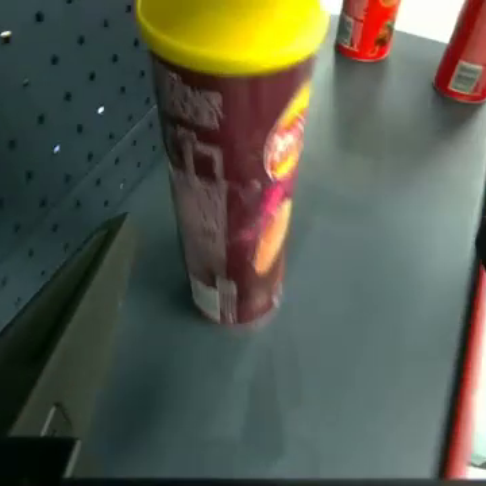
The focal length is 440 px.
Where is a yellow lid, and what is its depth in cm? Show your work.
Pixel: (215, 35)
Edges: (145, 37), (323, 37)
Size in the image = 323 − 145 = 178 px
Actual size ≈ 6.3 cm
Depth = focal length × actual size / size in the image = 440 × 6.3 / 178 = 15.6 cm
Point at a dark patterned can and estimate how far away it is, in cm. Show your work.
Pixel: (374, 33)
Edges: (340, 23), (393, 32)
Size in the image = √((393 − 340)² + (32 − 23)²) = 54 px
Actual size ≈ 6.2 cm
Depth = focal length × actual size / size in the image = 440 × 6.2 / 54 = 50.5 cm
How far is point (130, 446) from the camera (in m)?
0.25
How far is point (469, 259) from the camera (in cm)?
33.7
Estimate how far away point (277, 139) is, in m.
0.18
